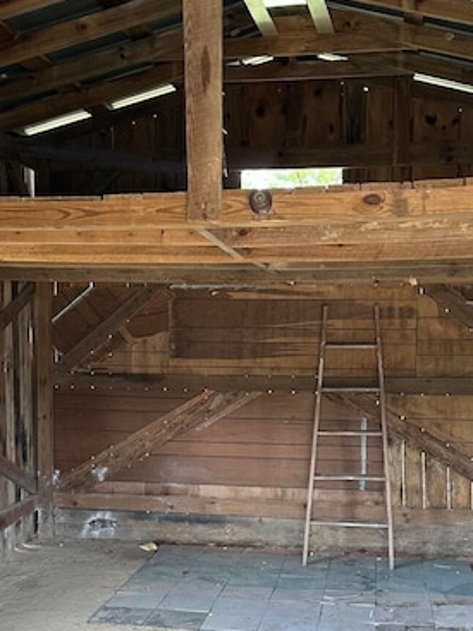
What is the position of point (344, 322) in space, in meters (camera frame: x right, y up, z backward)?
(0.99, -0.08, -8.52)

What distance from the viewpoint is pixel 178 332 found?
8.77 meters

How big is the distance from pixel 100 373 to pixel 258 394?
1.57 m

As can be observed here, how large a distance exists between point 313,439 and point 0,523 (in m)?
2.83

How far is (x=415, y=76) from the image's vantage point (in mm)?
8457

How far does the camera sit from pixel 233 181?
899 centimetres

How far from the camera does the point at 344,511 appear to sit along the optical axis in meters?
8.40

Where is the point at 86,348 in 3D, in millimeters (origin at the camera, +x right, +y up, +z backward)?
(-1455, -328, -8883)

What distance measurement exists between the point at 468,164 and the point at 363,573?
378cm

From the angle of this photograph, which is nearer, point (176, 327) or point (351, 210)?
point (351, 210)

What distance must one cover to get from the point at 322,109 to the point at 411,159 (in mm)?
975

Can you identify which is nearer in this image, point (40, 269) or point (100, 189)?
point (40, 269)

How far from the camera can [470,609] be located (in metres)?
6.37

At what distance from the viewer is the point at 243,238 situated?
457 centimetres

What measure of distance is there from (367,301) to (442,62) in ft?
6.88

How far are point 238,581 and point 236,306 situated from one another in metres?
2.68

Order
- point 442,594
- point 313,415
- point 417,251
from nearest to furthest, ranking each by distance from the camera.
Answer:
point 417,251
point 442,594
point 313,415

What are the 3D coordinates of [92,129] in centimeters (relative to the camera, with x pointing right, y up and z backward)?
(-141, 179, -910)

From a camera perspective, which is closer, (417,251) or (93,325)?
(417,251)

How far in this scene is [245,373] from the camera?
8.64 meters

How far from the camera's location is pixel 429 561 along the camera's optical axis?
25.6ft

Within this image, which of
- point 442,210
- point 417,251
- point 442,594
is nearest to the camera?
point 442,210

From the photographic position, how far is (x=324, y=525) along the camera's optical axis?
830cm
